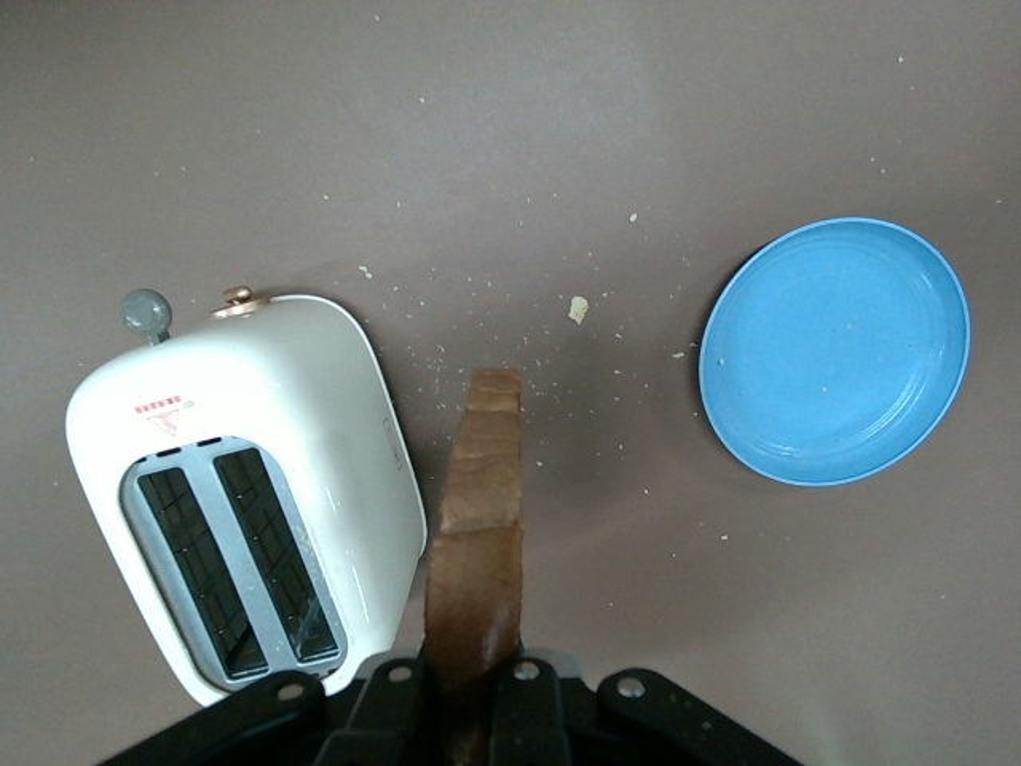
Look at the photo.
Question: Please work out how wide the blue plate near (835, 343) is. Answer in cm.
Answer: 19.4

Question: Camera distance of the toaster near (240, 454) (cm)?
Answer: 34.3

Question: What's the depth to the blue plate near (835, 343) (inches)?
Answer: 18.2

